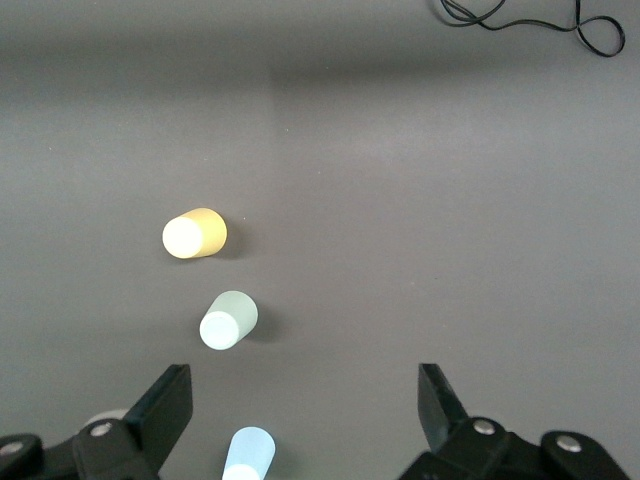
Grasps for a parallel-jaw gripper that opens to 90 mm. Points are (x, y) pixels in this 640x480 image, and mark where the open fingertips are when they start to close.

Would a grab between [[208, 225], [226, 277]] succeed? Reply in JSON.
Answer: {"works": false, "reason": "finger_hits_object"}

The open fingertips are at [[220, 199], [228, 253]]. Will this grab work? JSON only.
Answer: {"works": false, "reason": "misses"}

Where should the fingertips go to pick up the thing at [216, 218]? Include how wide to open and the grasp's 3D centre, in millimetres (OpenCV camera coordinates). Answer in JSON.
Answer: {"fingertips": [[186, 208], [202, 261]], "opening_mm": 79, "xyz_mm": [-184, -9, 554]}

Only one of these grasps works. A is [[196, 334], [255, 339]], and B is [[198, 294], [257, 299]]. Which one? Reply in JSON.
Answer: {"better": "A", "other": "slips"}

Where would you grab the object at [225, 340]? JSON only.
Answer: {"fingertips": [[205, 305], [249, 340]]}

